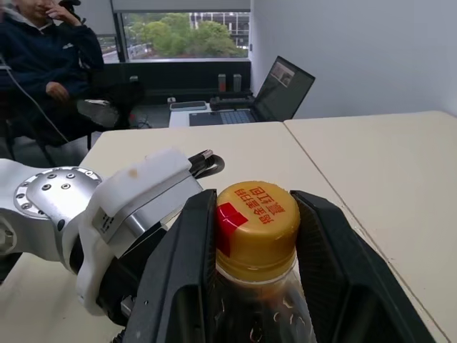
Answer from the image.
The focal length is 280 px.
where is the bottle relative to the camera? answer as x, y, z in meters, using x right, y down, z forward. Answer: 0.012, 0.044, 0.091
